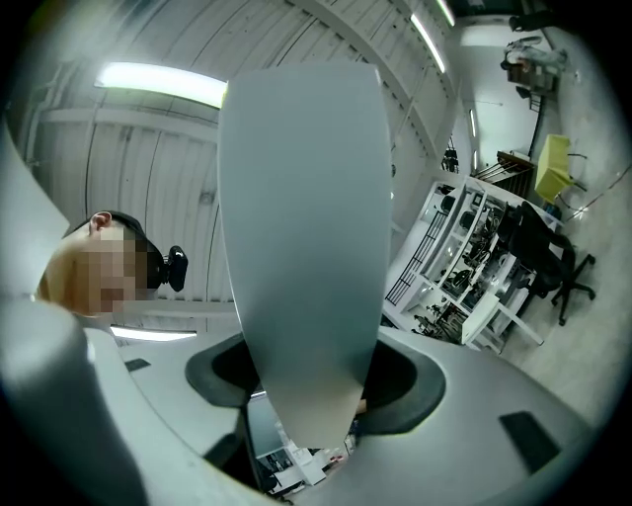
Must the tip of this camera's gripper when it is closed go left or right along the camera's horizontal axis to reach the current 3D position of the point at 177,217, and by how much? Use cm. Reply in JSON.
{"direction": "left", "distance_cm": 138.5}

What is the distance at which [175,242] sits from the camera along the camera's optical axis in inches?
50.22

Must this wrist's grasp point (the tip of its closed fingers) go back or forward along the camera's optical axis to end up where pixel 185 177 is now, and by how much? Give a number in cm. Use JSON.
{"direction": "forward", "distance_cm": 96.7}

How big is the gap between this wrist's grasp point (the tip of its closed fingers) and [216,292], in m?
2.226

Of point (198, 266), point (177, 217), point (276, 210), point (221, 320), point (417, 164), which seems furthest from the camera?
point (417, 164)

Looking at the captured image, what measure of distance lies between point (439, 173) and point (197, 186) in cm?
434.6

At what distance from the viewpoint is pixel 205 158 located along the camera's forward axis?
43.13 inches

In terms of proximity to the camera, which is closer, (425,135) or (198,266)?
(198,266)

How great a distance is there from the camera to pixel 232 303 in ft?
6.520

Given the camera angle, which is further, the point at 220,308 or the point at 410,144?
the point at 410,144

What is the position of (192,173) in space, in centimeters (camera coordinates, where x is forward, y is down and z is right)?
(109.1, -73.5, -115.3)

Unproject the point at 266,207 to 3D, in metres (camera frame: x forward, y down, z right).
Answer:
(0.062, -0.019, -0.021)

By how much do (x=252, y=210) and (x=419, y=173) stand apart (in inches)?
160.28

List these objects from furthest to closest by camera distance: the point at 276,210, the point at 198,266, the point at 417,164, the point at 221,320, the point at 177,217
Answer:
the point at 417,164 → the point at 221,320 → the point at 198,266 → the point at 177,217 → the point at 276,210

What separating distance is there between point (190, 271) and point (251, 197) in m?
2.083

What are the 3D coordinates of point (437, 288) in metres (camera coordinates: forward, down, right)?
(2.059, 0.638, 2.118)

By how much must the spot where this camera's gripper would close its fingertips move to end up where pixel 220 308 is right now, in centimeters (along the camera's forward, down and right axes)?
(171.5, 76.7, -129.4)

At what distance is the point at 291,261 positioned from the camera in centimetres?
6.8

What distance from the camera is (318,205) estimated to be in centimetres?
6.3

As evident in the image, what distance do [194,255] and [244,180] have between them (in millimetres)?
1943

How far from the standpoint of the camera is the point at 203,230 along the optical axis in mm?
1399

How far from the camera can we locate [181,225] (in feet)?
4.094

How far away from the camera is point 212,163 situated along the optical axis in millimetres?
1150

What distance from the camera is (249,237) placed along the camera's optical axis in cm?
6.5

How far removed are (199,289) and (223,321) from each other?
2.599 ft

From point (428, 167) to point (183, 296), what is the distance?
17.256 ft

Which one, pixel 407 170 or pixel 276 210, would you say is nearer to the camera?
pixel 276 210
